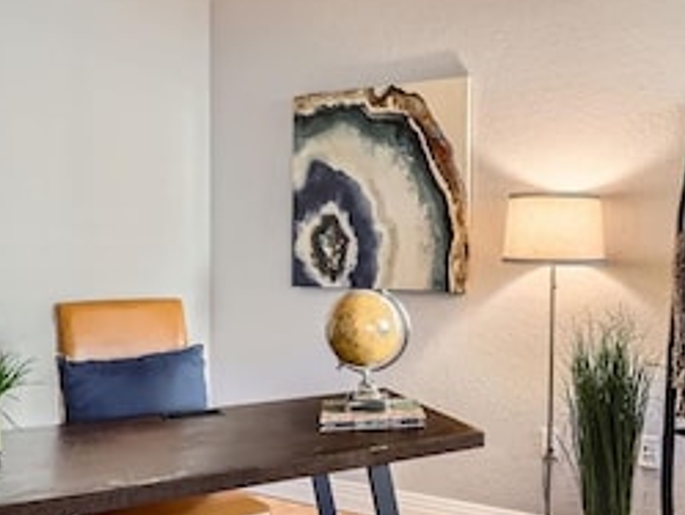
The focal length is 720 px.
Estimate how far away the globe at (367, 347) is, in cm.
175.3
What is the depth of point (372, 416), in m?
1.748
